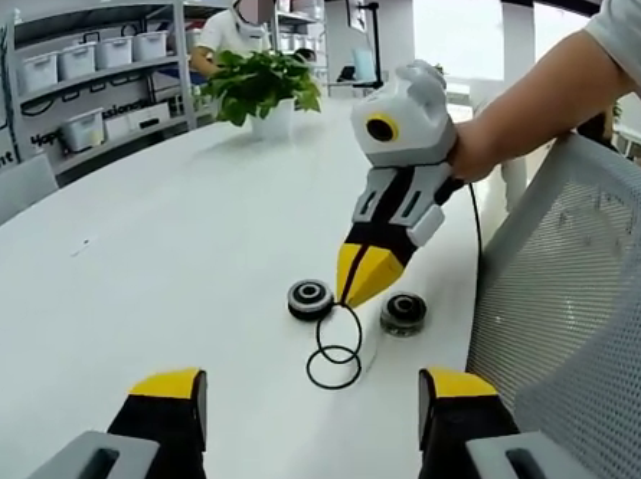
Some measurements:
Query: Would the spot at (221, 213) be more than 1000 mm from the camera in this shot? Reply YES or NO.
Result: NO
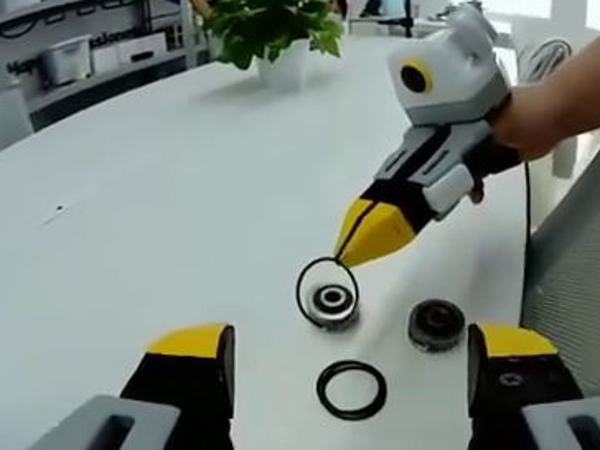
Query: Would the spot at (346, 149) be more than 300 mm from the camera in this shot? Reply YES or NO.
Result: YES
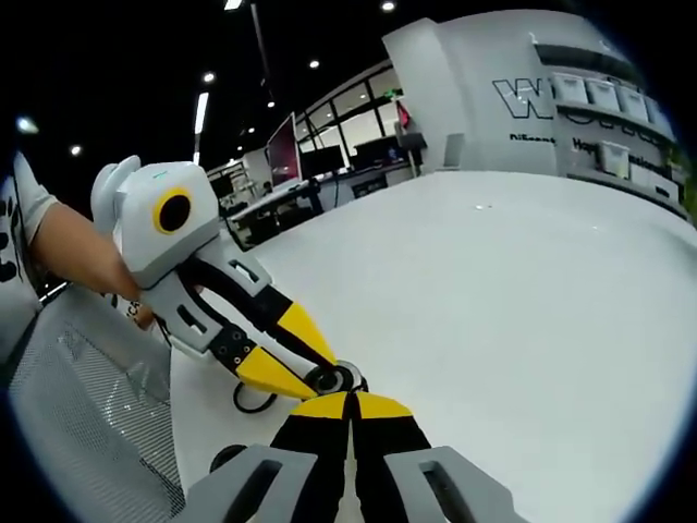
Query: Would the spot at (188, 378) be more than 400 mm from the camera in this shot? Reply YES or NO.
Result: NO
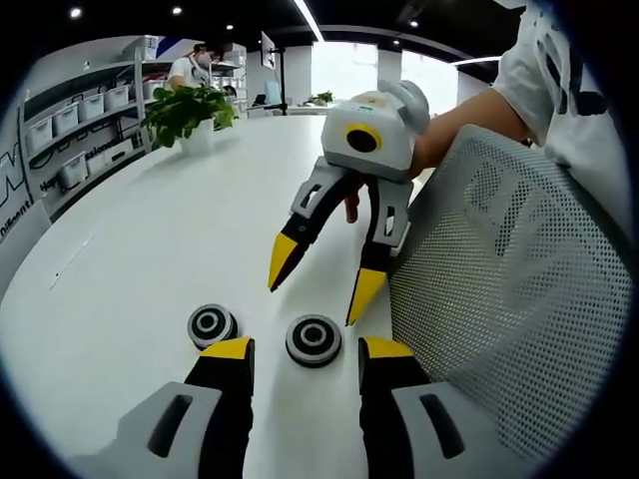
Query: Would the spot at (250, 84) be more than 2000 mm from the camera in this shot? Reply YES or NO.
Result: YES
